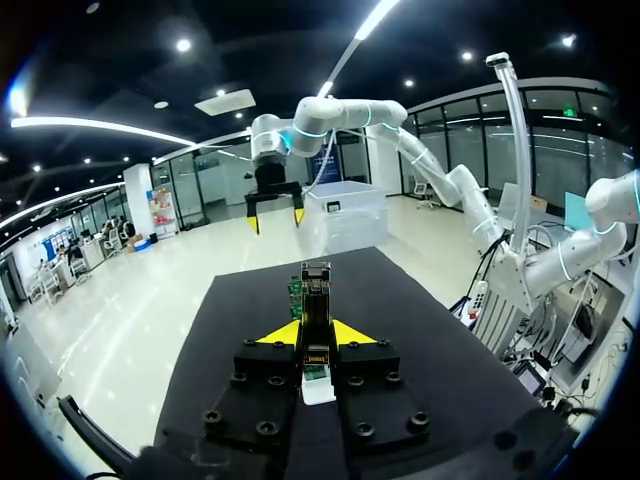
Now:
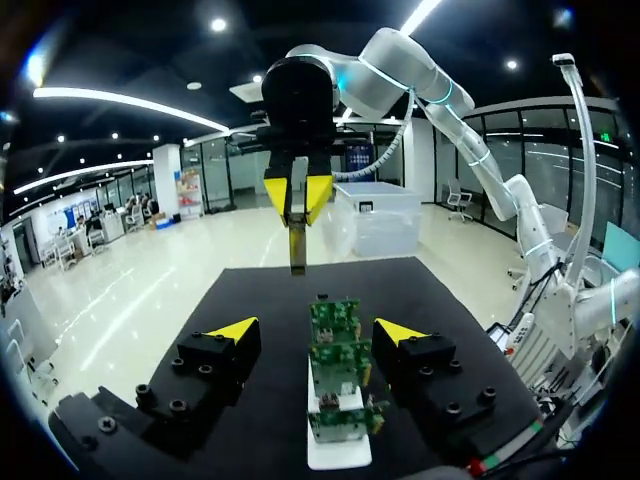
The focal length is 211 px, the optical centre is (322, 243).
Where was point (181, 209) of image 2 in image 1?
[157, 228]
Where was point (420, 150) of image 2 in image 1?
[384, 146]
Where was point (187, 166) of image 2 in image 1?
[158, 184]
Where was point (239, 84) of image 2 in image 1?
[204, 99]
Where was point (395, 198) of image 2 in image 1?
[361, 195]
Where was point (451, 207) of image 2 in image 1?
[419, 196]
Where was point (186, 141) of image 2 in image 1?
[155, 159]
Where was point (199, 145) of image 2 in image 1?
[168, 162]
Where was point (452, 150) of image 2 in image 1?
hidden
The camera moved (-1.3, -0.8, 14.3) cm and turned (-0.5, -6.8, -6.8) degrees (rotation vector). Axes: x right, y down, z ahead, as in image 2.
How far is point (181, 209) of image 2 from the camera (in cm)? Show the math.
In image 1: (157, 228)
Lens distortion: too large to triangulate
Depth ~ 496.8 cm
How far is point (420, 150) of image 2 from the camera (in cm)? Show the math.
In image 1: (384, 146)
Lens distortion: too large to triangulate
Depth ~ 450.4 cm
